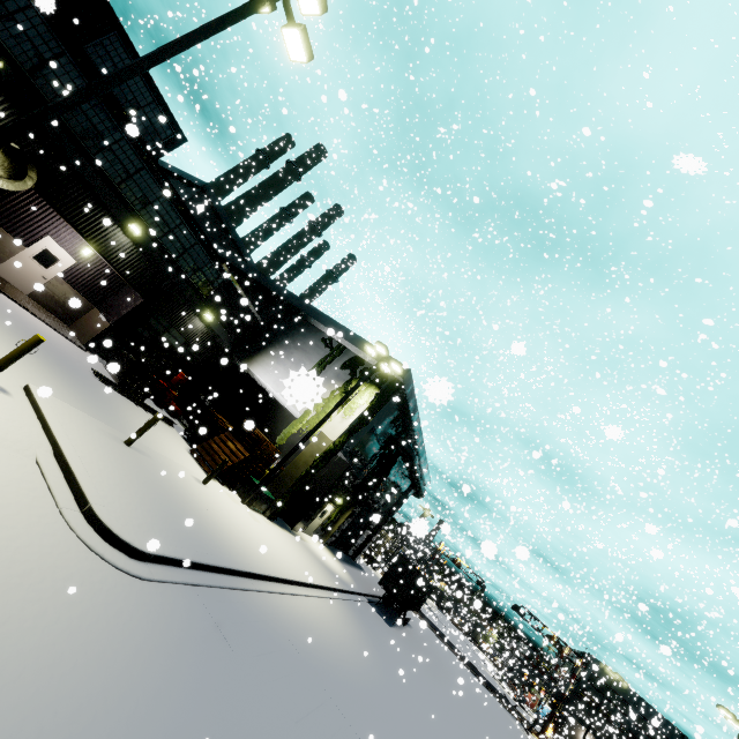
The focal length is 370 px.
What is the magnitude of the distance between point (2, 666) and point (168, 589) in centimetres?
361

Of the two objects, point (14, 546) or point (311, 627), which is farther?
point (311, 627)

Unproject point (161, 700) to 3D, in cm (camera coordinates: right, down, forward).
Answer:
(-273, 434, 484)

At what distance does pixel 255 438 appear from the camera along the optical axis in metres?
18.8

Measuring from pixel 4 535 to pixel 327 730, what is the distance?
6.99 m

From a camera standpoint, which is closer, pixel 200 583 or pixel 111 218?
pixel 200 583

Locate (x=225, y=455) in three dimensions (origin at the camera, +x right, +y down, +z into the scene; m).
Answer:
(-7.24, 4.33, 18.61)

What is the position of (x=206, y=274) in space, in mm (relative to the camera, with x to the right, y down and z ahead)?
(-8864, -5168, 20047)

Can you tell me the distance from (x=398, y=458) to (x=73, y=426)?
2294 cm

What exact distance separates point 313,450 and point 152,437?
7634mm

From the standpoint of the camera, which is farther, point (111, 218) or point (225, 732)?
point (111, 218)

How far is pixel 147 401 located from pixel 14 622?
16.9 meters

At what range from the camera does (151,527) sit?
791cm

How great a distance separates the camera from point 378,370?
21.3 metres

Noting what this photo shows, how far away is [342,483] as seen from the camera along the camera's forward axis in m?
24.5

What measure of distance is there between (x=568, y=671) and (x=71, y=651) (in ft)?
335

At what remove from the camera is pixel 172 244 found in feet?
59.1

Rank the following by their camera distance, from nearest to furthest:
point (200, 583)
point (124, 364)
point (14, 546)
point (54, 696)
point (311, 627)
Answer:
point (54, 696)
point (14, 546)
point (200, 583)
point (311, 627)
point (124, 364)

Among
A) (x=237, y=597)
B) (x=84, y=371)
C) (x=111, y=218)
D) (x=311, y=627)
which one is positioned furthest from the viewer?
(x=111, y=218)

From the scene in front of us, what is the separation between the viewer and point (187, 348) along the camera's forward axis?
21516mm

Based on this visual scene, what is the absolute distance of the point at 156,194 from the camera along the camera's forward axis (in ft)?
54.0

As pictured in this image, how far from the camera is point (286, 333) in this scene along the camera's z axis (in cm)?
2508

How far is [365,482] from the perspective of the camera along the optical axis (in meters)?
27.0
